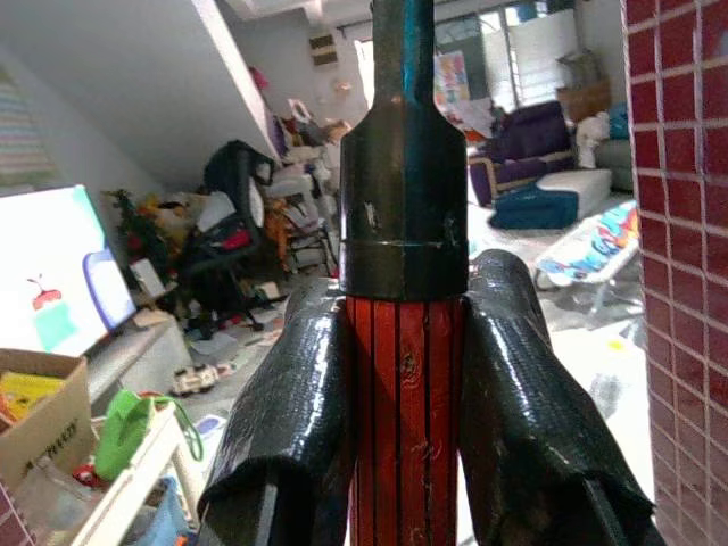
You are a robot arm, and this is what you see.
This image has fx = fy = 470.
[request] What's the distance between the red handle at (404, 422) and the surface at (367, 316)? Report lengths in centimetres. Leave out the unit.
[reply] 1.9
[request] What's the distance between the surface at (403, 275) and the surface at (353, 134)? Report lengths in centimetres. Leave out the unit.
[reply] 2.5
[request] What's the distance between the surface at (47, 513) and the surface at (411, 264)? Report lengths in centimetres. Leave out the unit.
[reply] 97.9
[request] What's the distance between the surface at (13, 395) and the surface at (706, 100)? Report lengths in centimetres. Leave out the unit.
[reply] 129.7
[request] distance camera the red handle at (404, 422)
Report lengths in centimetres. Leave out the unit.
[reply] 7.7
[request] What distance is the surface at (403, 275) from the camera at? Report lengths in centimetres. Leave out the unit.
[reply] 7.3
